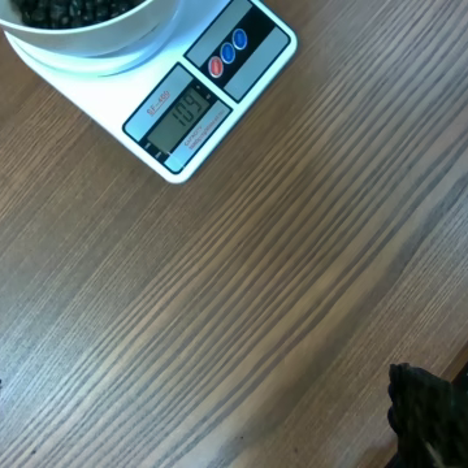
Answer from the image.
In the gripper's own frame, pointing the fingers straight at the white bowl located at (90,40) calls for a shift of 68 mm to the left and 66 mm up.
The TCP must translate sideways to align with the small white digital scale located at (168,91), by 26 mm to the left.
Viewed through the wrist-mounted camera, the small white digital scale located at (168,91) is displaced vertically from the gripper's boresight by 30 mm up.
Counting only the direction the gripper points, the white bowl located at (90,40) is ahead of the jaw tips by 208 mm.
